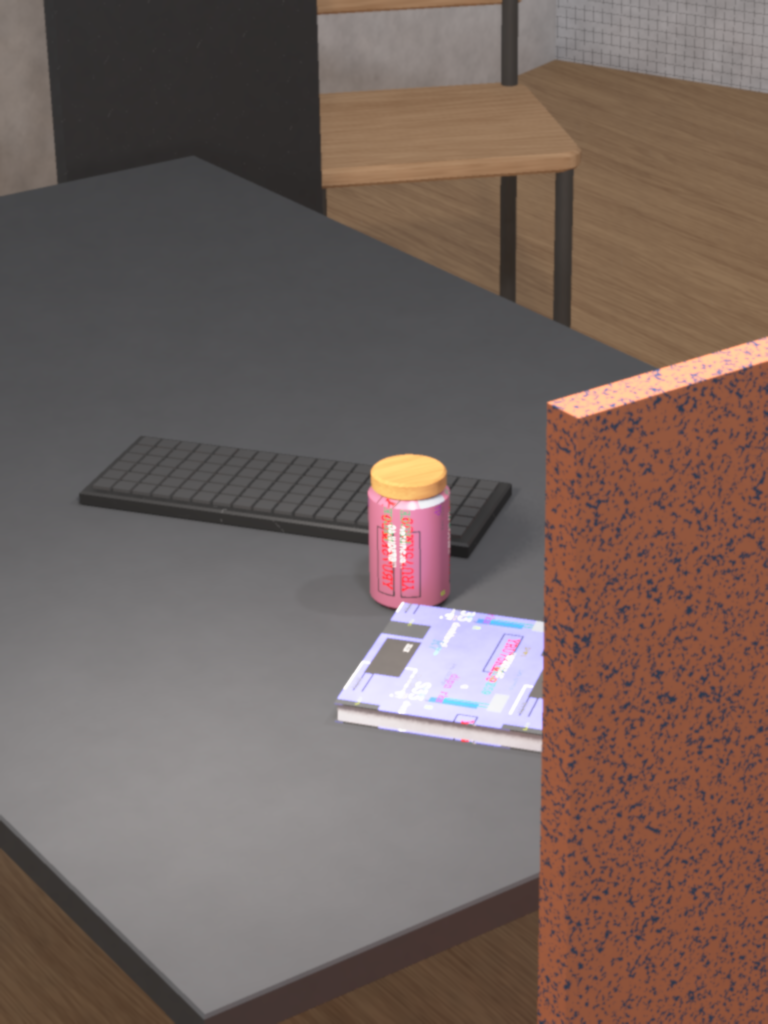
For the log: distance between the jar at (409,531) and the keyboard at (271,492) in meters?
0.24 meters.
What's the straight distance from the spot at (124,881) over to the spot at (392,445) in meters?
0.73 meters.
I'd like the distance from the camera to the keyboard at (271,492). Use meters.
2.07 meters.
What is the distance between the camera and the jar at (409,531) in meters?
1.86 meters.
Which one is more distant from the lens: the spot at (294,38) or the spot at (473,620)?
The spot at (294,38).
